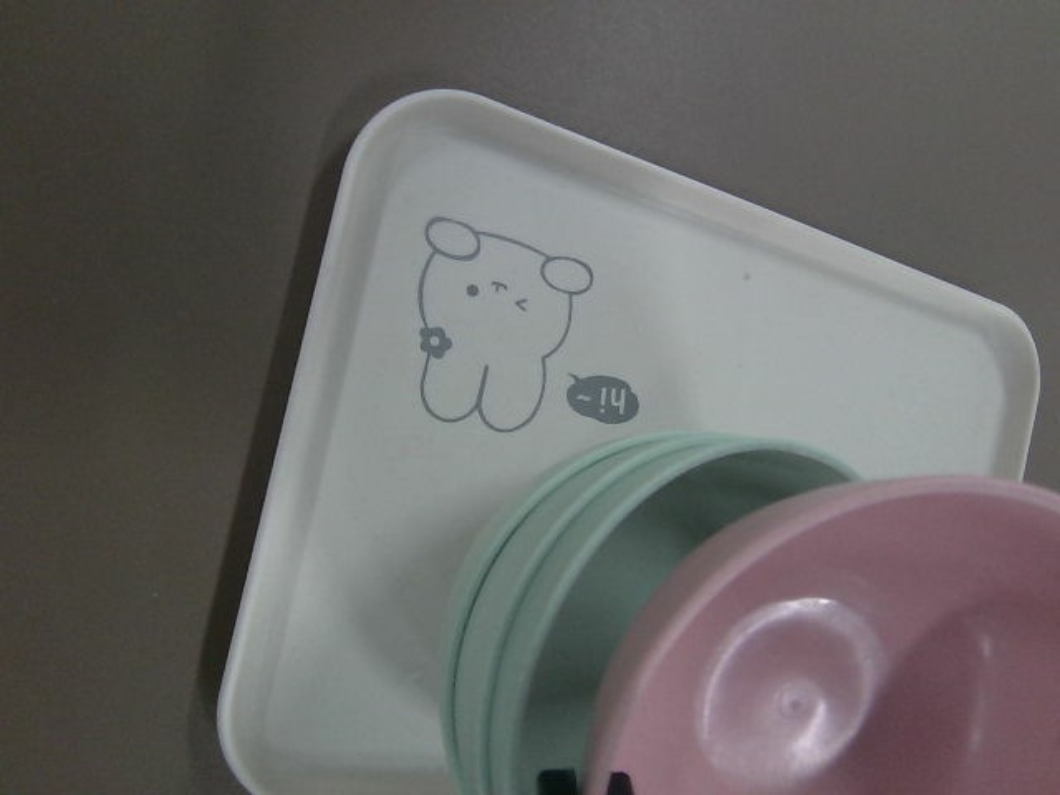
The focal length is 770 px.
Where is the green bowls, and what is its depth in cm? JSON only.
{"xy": [549, 595], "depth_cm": 16.4}
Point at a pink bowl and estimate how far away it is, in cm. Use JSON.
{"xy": [847, 645], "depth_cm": 21.7}
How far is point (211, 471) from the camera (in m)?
0.223
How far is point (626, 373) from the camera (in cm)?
27.2
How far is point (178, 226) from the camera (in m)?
0.216
